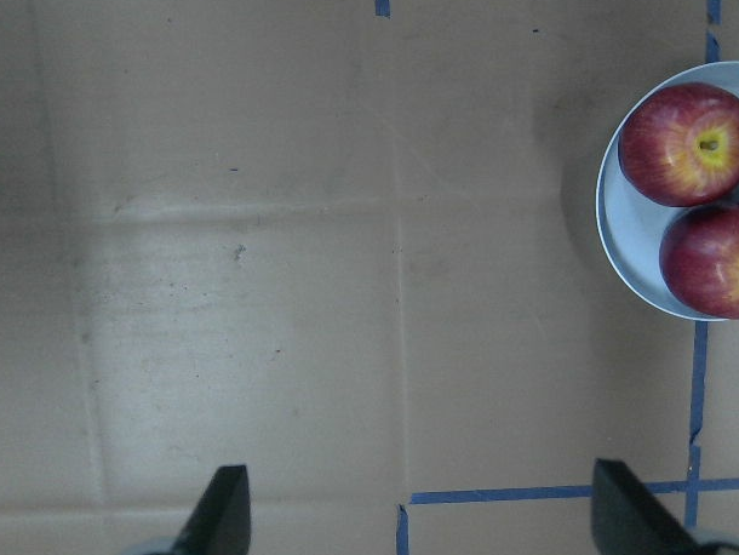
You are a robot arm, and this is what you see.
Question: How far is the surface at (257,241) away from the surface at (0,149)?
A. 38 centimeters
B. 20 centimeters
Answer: B. 20 centimeters

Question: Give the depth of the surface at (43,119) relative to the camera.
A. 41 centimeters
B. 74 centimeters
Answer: A. 41 centimeters

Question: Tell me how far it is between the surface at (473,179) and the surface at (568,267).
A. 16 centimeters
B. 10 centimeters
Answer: B. 10 centimeters

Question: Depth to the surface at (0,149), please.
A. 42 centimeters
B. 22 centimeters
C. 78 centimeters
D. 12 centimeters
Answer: A. 42 centimeters

